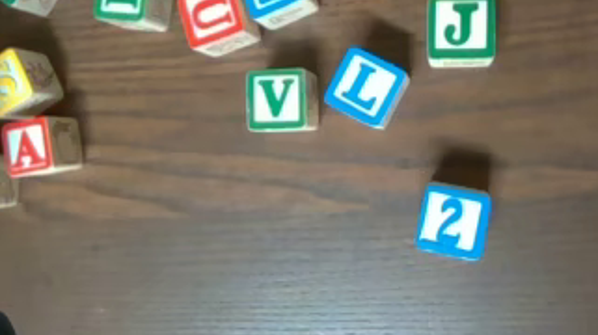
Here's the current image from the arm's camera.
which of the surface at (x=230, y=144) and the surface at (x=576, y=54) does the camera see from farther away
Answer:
The surface at (x=230, y=144)
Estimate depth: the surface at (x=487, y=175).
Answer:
30.2 centimetres
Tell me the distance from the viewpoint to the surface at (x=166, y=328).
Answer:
34.7 centimetres
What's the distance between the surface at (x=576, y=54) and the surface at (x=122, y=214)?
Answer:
25.8 centimetres
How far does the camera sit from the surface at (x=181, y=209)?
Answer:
34.2 centimetres
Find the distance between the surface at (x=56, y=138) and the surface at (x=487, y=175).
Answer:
23.0 centimetres
